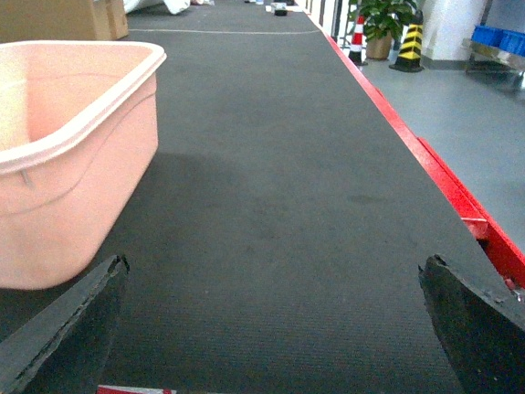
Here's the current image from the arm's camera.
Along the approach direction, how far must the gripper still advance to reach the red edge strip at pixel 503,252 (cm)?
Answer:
22.4 cm
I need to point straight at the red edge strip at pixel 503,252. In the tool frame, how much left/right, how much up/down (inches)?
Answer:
right: 10.5 in, down: 7.4 in
